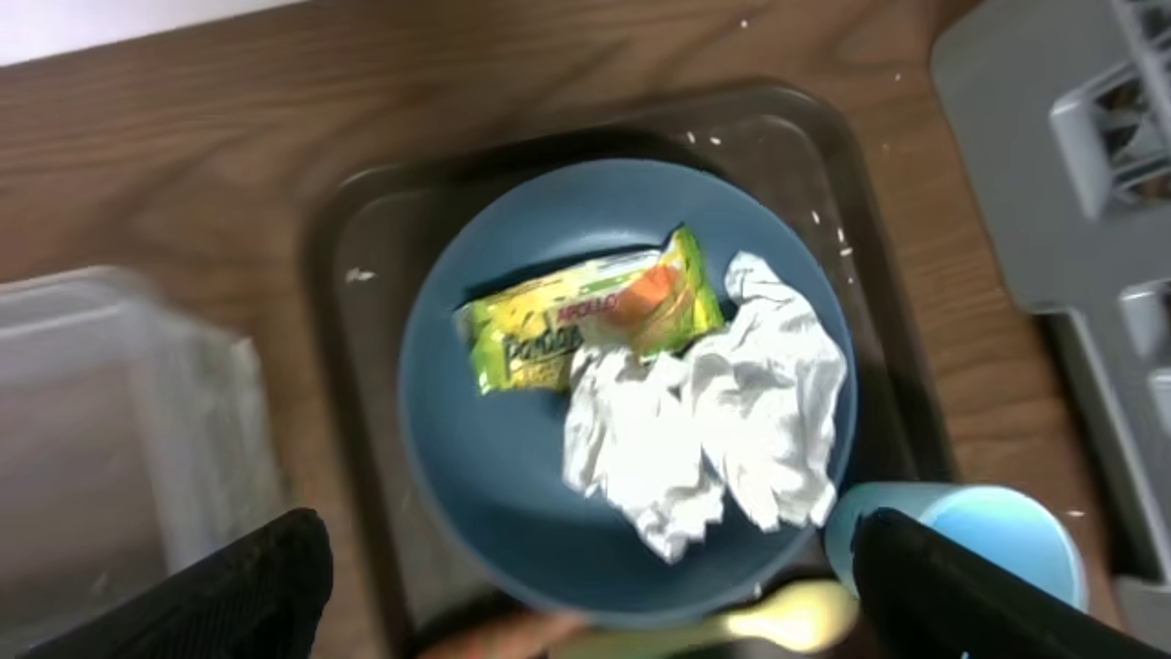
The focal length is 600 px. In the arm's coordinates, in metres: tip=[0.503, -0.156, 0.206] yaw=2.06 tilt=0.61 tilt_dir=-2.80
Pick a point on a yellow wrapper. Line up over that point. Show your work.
Yellow wrapper: pixel (586, 317)
Where the gripper would land: (543, 455)
Offset right in the image ~ 0.019 m
Offset up in the image ~ 0.067 m
Image right, in the arm's axes = (cos(yaw), sin(yaw)) = (cos(2.06), sin(2.06)) = (-0.470, 0.883)
Image up, in the arm's axes = (-sin(yaw), cos(yaw)) = (-0.883, -0.470)
Move = offset right * image right + offset up * image up = 0.019 * (-0.470, 0.883) + 0.067 * (-0.883, -0.470) = (-0.068, -0.015) m
Goal = tip + move = (0.503, -0.156) + (-0.068, -0.015) = (0.435, -0.171) m
Distance to move = sqrt((-0.068)**2 + (-0.015)**2) = 0.070 m
Lined up to begin with (within 0.02 m)? 0.070 >= 0.02, so no
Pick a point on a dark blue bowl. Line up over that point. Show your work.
Dark blue bowl: pixel (496, 460)
Where the gripper would land: (543, 455)
Offset right in the image ~ -0.023 m
Offset up in the image ~ -0.003 m
Image right, in the arm's axes = (cos(yaw), sin(yaw)) = (cos(2.06), sin(2.06)) = (-0.470, 0.883)
Image up, in the arm's axes = (-sin(yaw), cos(yaw)) = (-0.883, -0.470)
Move = offset right * image right + offset up * image up = -0.023 * (-0.470, 0.883) + (-0.003) * (-0.883, -0.470) = (0.013, -0.019) m
Goal = tip + move = (0.503, -0.156) + (0.013, -0.019) = (0.516, -0.175) m
Distance to move = sqrt(0.013**2 + (-0.019)**2) = 0.023 m
Lined up to begin with (within 0.02 m)? 0.023 >= 0.02, so no
